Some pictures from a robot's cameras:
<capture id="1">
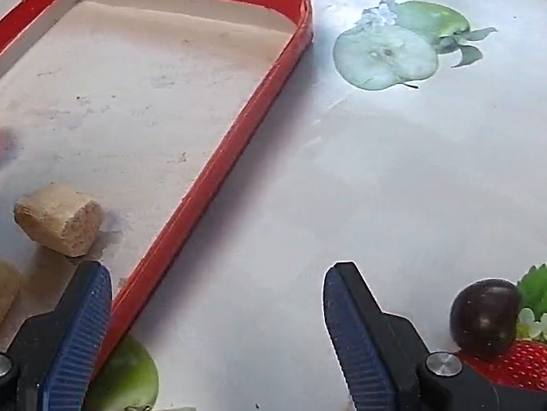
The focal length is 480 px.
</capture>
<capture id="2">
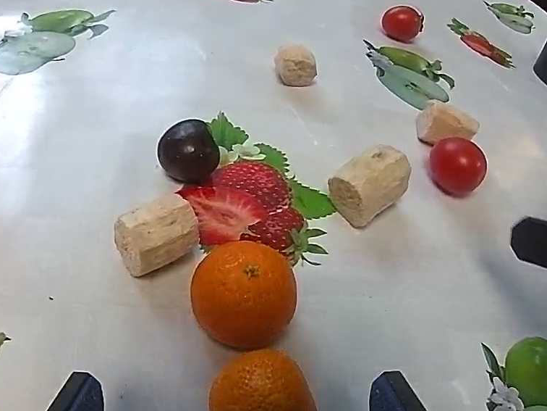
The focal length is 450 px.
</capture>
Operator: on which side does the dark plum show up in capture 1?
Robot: Right.
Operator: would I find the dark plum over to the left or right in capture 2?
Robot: Left.
